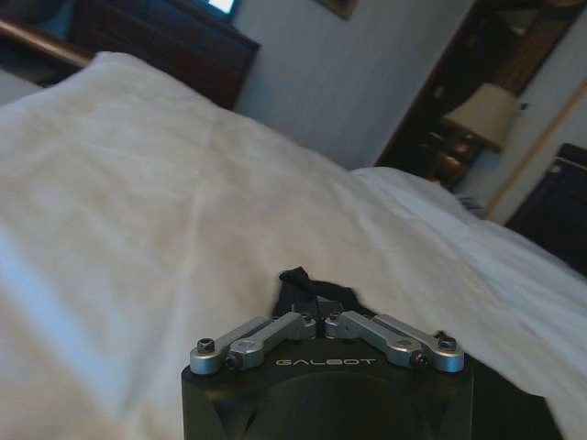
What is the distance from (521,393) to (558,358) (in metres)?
0.27

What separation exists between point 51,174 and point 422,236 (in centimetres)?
88.4

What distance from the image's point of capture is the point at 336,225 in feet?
2.40

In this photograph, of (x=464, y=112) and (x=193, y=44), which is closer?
(x=464, y=112)

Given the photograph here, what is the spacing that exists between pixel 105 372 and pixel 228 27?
8.731ft

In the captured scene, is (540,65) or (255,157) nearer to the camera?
(255,157)

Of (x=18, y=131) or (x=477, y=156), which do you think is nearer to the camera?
(x=18, y=131)

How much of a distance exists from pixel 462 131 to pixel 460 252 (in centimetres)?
151.3

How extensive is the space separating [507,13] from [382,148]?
58.07 inches

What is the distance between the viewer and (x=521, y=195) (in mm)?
2113

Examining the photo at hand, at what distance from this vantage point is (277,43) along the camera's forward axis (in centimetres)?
298.4

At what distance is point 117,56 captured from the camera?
1.16 metres

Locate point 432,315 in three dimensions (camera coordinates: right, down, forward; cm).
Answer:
(22.2, 14.8, 58.7)

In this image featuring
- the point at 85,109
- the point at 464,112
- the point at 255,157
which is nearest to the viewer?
the point at 85,109

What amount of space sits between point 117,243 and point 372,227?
59.4 cm

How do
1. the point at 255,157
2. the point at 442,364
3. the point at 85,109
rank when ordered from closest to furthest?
the point at 442,364, the point at 85,109, the point at 255,157

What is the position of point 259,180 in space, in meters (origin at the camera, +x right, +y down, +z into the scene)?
(-0.074, -0.091, 0.736)

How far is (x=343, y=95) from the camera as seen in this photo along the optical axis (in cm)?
330.0

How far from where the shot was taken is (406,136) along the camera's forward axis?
3.46 metres

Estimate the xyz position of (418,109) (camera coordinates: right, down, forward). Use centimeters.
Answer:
(114.8, -107.9, 336.7)

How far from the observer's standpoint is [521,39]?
2.47m

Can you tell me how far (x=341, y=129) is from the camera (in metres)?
3.44

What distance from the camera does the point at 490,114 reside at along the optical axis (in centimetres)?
213.0
